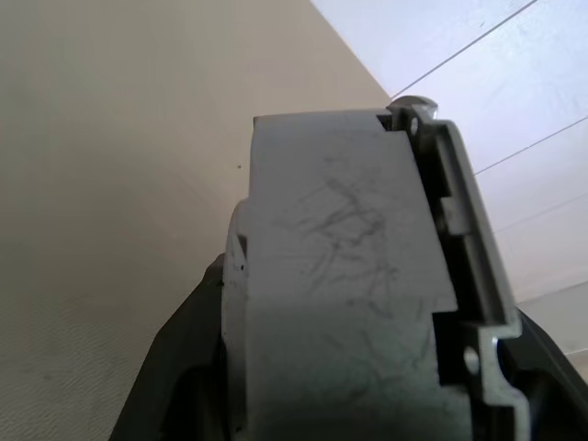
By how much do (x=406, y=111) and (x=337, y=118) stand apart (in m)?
0.014

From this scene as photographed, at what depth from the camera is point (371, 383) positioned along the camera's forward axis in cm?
5.5

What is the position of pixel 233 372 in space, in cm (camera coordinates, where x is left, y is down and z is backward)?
(1.0, 2.6, -6.2)

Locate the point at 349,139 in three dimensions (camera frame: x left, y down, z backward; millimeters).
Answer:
(-11, -16, -70)

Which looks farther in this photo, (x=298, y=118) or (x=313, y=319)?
(x=298, y=118)

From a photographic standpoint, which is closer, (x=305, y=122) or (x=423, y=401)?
(x=423, y=401)

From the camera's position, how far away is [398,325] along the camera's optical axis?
56 mm

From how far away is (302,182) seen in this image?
0.065 m

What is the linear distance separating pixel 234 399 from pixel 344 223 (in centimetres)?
3.5

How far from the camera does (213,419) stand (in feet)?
0.207

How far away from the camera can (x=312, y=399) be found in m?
0.055

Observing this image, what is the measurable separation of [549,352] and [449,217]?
33 mm

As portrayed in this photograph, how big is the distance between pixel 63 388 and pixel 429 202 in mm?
101

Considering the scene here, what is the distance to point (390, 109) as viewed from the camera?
0.075m

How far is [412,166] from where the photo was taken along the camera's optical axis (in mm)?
65

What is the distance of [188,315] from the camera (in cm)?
7.0

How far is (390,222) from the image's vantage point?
0.198 ft

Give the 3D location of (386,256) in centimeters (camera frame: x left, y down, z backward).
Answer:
(-1.5, 0.5, -5.8)

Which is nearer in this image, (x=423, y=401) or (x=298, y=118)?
(x=423, y=401)
